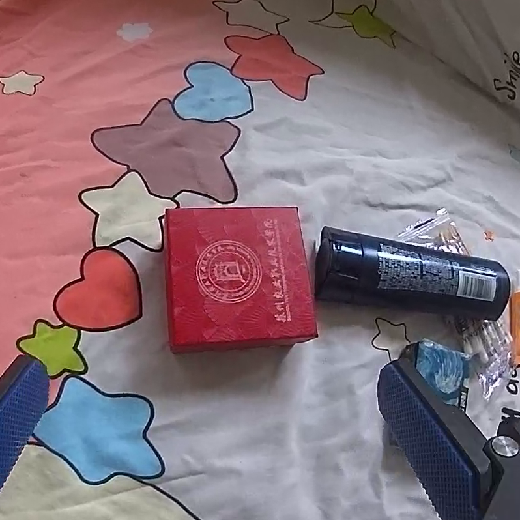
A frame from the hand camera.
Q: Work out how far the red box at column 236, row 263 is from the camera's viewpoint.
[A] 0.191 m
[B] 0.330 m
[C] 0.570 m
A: A
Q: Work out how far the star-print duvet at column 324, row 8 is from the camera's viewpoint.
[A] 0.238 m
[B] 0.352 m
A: B
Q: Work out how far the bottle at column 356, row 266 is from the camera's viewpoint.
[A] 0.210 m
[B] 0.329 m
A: A
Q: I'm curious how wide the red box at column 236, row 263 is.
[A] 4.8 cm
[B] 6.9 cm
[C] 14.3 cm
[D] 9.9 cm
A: B
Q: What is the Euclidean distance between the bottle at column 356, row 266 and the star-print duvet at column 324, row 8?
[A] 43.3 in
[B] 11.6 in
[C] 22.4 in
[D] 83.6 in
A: B
